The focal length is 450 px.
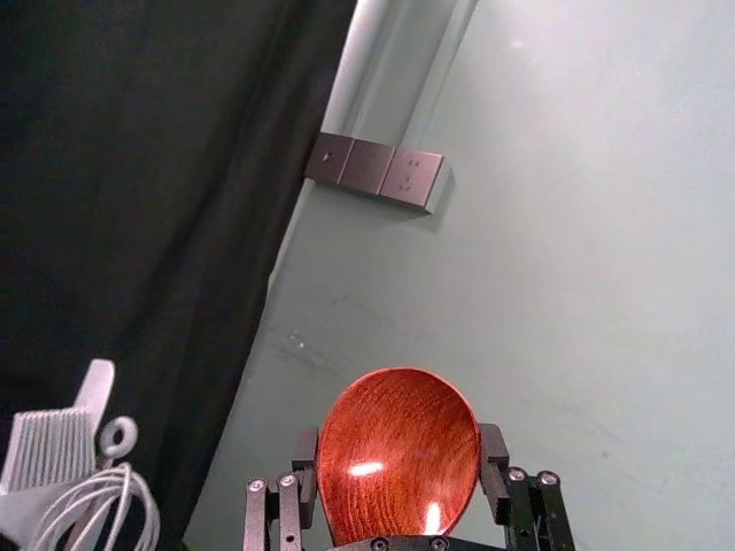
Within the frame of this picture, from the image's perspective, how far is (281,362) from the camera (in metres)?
0.842

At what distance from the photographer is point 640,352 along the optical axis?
21.88 inches

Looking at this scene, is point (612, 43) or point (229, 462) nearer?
point (612, 43)

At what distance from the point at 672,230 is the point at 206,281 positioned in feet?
2.370

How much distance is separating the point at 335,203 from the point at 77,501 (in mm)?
689

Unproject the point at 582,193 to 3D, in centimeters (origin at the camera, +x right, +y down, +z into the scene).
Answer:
(29.5, -11.4, 61.5)

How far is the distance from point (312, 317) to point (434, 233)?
270 millimetres

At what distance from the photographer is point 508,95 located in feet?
2.250

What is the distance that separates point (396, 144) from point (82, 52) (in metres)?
0.478

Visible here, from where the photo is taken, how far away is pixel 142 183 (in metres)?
0.711

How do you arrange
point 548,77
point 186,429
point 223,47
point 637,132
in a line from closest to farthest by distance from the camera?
point 637,132
point 548,77
point 223,47
point 186,429

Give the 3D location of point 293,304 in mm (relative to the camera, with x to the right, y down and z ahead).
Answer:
(-138, 53, 852)

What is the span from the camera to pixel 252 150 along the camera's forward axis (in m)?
0.803

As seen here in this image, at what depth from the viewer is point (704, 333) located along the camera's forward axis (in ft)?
1.722

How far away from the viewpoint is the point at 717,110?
54.7cm

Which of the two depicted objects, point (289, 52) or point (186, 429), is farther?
point (186, 429)

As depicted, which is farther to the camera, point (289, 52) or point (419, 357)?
point (289, 52)

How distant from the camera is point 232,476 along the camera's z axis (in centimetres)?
85.8

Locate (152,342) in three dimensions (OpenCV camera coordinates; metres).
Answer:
(-0.382, 0.118, 0.802)

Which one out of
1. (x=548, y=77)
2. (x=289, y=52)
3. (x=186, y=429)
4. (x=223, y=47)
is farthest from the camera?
(x=186, y=429)

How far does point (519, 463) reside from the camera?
1.993 feet

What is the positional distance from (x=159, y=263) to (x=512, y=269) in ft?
1.891

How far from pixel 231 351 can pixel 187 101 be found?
43.9 cm
